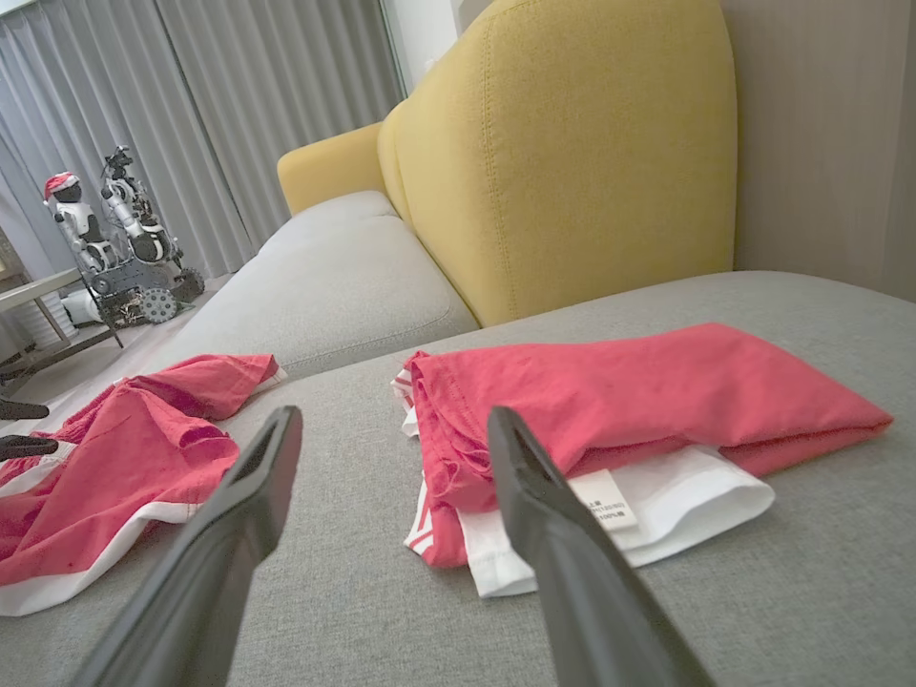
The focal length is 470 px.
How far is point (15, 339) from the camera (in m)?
2.855
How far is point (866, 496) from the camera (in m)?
0.198
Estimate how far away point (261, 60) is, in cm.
317.4
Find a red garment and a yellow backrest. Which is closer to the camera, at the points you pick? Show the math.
Red garment: at (627, 399), depth ~ 23.5 cm
Yellow backrest: at (559, 135), depth ~ 50.2 cm
Comparison: 23.5 < 50.2
Answer: red garment
